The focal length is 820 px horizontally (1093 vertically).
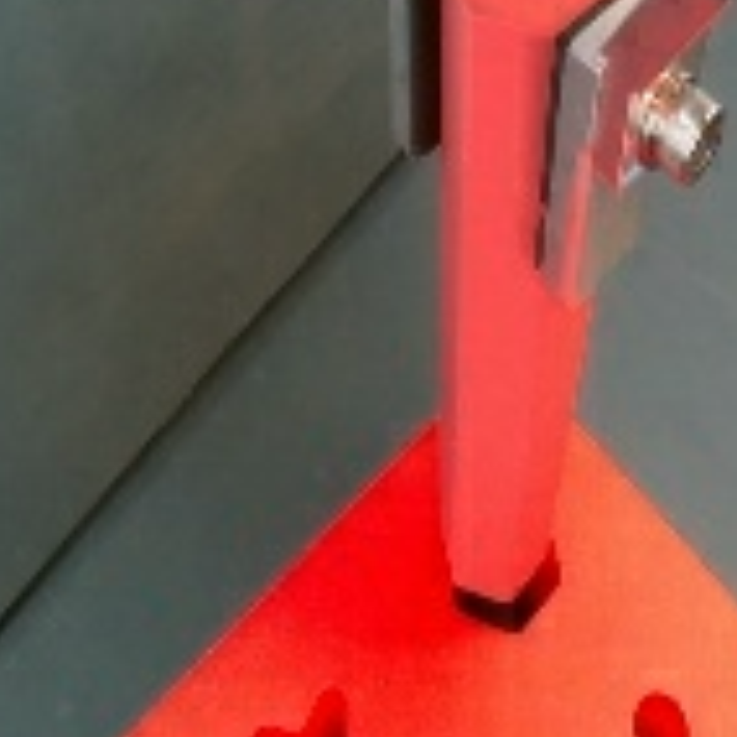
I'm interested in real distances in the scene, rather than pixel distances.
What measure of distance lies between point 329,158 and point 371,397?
0.277ft

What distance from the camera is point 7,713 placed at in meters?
0.29

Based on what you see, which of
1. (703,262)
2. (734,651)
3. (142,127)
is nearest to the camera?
(734,651)

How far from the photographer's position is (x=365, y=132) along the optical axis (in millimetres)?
367

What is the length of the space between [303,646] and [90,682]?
95 mm

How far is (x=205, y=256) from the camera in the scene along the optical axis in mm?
330

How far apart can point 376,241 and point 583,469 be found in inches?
5.69

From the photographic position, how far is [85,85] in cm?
30.5

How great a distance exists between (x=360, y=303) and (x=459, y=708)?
15.8 centimetres

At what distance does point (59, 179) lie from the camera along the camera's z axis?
0.30 m

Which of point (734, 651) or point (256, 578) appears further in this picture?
point (256, 578)

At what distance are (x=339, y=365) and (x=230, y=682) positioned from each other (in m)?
0.13

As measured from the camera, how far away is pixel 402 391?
0.33 m

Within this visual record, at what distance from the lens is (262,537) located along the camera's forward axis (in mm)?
309

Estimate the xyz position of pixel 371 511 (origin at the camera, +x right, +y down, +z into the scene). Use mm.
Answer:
(1, 33, 254)

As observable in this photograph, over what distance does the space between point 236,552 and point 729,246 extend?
0.768ft

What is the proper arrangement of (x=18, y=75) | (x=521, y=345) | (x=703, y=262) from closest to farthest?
(x=521, y=345) < (x=18, y=75) < (x=703, y=262)

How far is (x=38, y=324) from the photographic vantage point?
29.9 cm

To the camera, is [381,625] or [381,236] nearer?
[381,625]

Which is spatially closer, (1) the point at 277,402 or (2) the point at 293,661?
(2) the point at 293,661

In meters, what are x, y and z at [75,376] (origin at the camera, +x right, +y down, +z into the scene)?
(-0.105, 0.002, 0.306)

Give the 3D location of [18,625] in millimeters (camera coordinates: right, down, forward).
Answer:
(-122, 68, 301)

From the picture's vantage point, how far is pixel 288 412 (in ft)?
1.08
